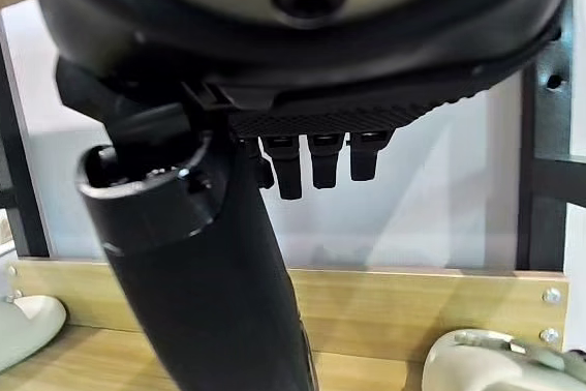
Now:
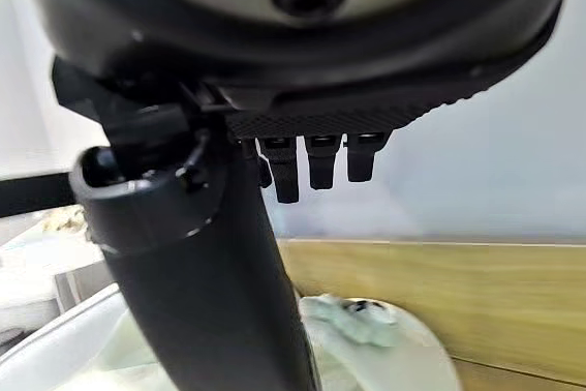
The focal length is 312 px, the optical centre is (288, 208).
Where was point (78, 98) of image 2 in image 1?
on the gripper
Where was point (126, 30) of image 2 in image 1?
on the gripper
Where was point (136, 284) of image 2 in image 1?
on the gripper
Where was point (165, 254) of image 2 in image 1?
on the gripper
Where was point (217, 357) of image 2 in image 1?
on the gripper
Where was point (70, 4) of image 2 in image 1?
on the gripper
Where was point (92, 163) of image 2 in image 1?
on the gripper
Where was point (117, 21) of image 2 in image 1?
on the gripper
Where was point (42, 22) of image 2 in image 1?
on the gripper
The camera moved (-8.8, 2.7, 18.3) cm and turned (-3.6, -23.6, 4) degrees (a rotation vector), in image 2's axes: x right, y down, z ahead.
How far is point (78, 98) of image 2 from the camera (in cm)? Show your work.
Same point in image 1: it moves with the camera, so can't triangulate
Depth by eye ≈ 5.7 cm
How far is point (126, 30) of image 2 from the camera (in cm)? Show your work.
Same point in image 1: it moves with the camera, so can't triangulate
Depth by eye ≈ 4.9 cm
